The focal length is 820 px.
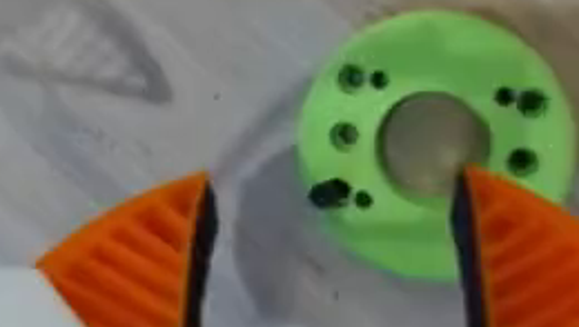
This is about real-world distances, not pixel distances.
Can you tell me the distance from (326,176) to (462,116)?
5.0 centimetres

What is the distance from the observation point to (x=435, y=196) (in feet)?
0.897

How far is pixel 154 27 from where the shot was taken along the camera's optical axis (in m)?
0.296

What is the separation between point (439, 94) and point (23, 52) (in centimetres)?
15.5

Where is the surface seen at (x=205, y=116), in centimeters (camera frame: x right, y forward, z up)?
(-3.0, 29.6, 1.7)

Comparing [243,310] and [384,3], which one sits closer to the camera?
[384,3]

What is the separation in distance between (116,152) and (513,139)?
0.470 ft

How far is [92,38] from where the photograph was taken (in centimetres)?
30.1

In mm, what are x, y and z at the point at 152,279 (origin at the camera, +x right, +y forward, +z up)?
(-29, 175, -25)

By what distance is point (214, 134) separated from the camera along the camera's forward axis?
0.296 metres

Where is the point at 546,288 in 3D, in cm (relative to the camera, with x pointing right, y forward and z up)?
(5.2, 16.4, -2.5)

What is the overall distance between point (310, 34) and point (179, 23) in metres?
0.048

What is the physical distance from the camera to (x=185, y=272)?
17.7 centimetres

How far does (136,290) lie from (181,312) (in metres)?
0.011

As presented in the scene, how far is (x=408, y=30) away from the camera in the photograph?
26.1cm

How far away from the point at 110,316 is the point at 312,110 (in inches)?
4.80

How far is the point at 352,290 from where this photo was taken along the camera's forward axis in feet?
0.965

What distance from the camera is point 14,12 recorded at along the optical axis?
0.306 metres

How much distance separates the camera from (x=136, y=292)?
0.172 meters
